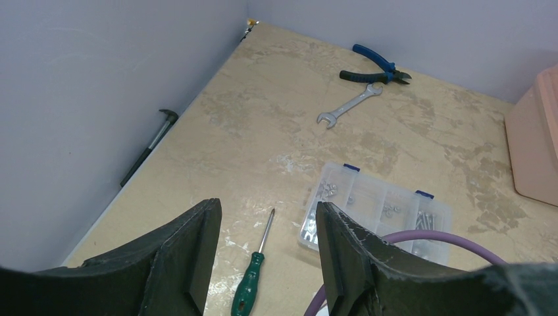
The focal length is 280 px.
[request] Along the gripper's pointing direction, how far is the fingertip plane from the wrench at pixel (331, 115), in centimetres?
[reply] 34.5 centimetres.
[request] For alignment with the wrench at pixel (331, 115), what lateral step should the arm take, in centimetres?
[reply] Right: 10.2 centimetres.
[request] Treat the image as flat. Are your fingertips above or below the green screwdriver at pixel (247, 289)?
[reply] Above.
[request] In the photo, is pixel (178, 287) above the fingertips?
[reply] No.
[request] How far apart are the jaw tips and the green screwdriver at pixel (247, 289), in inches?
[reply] 10.2 inches.
